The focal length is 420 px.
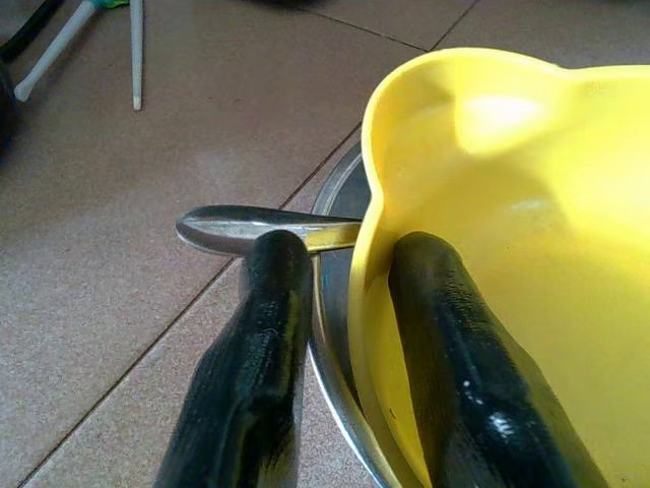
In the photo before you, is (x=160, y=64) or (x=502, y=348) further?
(x=160, y=64)

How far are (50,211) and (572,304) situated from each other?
0.660 feet

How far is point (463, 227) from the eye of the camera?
131 millimetres

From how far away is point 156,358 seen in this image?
5.41 inches

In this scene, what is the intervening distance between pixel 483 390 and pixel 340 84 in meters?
0.19

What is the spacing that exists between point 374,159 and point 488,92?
0.04 m

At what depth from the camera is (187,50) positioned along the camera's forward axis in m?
0.23

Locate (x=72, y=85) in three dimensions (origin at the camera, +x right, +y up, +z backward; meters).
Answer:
(-0.134, 0.085, -0.213)

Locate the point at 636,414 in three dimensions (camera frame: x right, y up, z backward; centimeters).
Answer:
(8.1, -4.4, -10.5)

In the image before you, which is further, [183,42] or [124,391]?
[183,42]

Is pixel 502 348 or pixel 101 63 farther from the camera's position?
pixel 101 63

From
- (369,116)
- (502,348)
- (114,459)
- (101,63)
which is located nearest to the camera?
(502,348)

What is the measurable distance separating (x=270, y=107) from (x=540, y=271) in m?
0.14

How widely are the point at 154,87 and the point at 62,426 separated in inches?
6.46

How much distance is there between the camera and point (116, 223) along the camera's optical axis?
0.17 meters

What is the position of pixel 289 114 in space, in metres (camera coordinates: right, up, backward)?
(-0.018, 0.066, -0.202)

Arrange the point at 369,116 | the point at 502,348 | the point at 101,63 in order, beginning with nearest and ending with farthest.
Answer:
the point at 502,348, the point at 369,116, the point at 101,63

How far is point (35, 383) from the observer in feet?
0.44

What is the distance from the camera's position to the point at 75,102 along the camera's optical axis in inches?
8.13

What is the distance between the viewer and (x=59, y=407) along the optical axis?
0.426 feet

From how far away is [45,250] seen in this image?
0.16 metres

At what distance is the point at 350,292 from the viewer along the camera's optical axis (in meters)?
0.09

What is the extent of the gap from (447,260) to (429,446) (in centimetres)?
3.6
